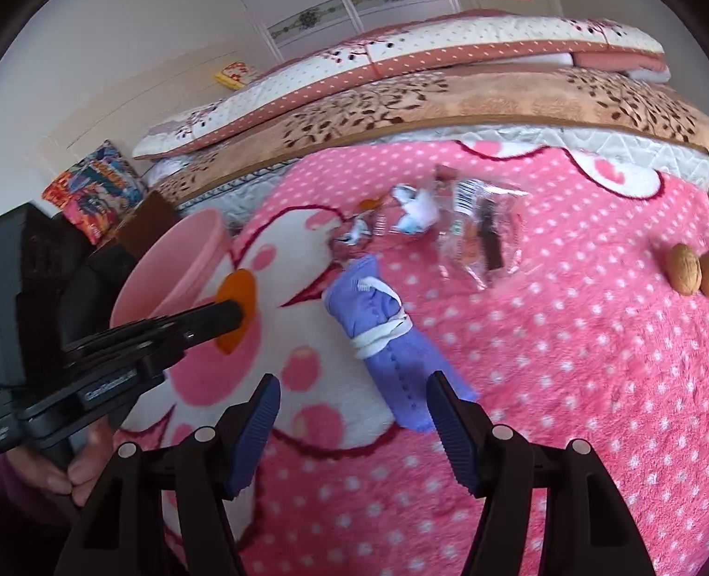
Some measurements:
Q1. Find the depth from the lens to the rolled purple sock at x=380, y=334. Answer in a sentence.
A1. The camera is separated from the rolled purple sock at x=380, y=334 by 5.2 inches.

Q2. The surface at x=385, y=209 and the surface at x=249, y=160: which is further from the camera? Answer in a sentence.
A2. Of the surface at x=385, y=209 and the surface at x=249, y=160, the more remote from the camera is the surface at x=249, y=160.

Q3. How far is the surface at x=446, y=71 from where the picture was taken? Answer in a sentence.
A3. From where the picture was taken, the surface at x=446, y=71 is about 19.0 inches away.

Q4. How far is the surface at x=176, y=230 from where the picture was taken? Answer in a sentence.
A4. The distance from the camera to the surface at x=176, y=230 comes out to 15.2 inches.

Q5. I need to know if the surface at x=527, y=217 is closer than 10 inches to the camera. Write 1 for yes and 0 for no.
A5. 1

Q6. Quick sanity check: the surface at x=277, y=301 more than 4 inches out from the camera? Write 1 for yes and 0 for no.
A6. 1

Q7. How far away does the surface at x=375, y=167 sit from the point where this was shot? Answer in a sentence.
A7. The distance from the camera to the surface at x=375, y=167 is 11.8 inches.

